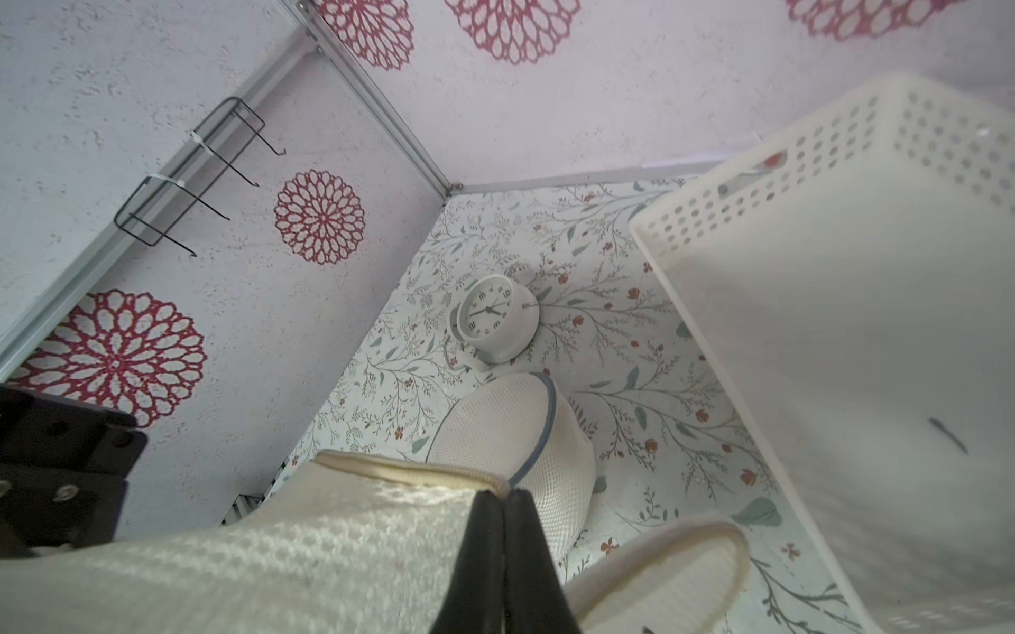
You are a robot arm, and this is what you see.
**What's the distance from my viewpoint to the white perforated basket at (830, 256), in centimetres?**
34

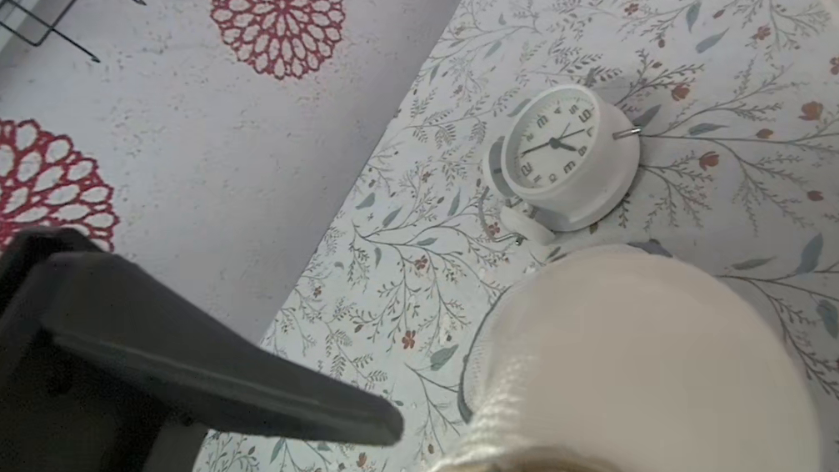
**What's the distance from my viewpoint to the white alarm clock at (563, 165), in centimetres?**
46

